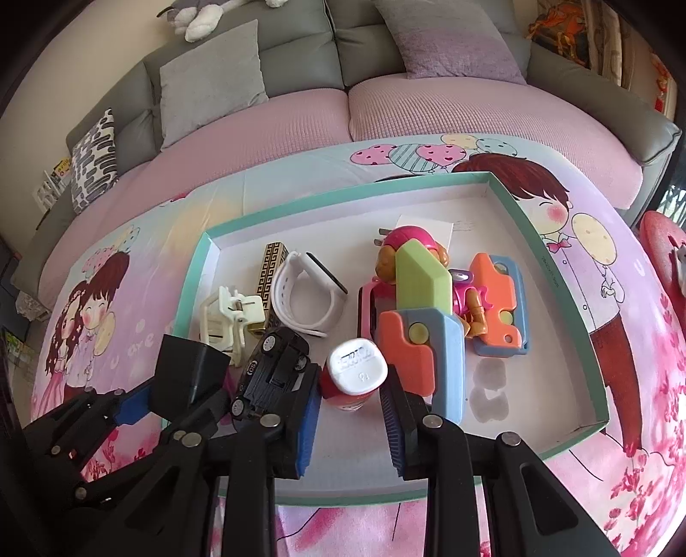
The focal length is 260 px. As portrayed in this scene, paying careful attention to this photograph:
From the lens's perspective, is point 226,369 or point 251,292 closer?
point 226,369

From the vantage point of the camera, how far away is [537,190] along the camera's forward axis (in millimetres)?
212

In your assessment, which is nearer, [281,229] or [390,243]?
[390,243]

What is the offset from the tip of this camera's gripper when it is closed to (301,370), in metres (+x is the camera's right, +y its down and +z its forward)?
(-0.032, 0.008, 0.040)

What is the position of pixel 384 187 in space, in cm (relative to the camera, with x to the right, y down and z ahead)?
(3.3, -10.3, 21.8)

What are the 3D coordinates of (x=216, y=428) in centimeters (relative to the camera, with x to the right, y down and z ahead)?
(-7.3, 7.0, 12.1)

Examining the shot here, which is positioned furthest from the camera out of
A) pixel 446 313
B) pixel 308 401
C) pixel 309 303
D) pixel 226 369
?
pixel 309 303

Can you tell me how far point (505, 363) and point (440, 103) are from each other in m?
0.48

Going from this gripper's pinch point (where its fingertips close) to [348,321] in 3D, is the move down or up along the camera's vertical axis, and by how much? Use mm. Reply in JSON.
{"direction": "up", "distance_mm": 23}

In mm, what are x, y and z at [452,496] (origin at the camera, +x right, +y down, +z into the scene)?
(25, 46, 46)

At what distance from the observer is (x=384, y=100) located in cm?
42.8

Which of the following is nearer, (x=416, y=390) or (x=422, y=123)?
(x=416, y=390)

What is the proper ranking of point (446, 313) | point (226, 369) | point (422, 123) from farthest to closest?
point (422, 123) → point (226, 369) → point (446, 313)

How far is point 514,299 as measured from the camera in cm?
14.7

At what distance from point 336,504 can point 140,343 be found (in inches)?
10.17

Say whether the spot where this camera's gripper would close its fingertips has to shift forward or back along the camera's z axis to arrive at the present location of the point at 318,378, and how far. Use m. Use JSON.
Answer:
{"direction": "back", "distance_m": 0.023}

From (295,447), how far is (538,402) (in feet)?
0.50

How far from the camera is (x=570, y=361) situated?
0.13 meters

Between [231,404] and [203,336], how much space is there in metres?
0.06

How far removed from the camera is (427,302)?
0.12m

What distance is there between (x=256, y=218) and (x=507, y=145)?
34.4 cm

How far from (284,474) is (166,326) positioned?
23.5 centimetres

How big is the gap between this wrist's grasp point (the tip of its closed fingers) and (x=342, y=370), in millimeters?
40

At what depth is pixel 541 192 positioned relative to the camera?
0.690 feet

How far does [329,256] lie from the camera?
219mm

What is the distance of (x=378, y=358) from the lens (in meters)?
0.10

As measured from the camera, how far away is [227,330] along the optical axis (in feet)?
0.53
